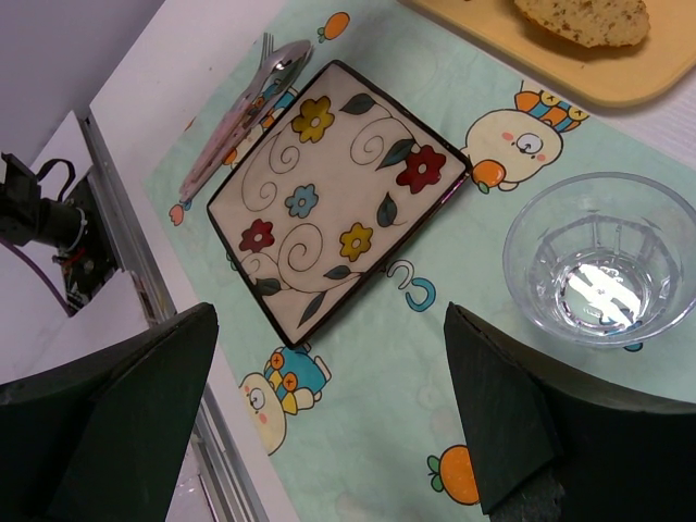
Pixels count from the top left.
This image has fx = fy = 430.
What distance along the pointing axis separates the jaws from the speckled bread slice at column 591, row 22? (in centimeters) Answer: 24 centimeters
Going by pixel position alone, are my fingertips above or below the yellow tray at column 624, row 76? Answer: below
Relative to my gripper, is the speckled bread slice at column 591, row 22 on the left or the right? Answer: right
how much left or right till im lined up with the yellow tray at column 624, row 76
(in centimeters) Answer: right by 20 centimeters
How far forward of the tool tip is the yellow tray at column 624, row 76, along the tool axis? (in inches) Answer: 8 inches
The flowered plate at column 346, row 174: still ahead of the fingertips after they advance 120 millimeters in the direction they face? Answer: yes
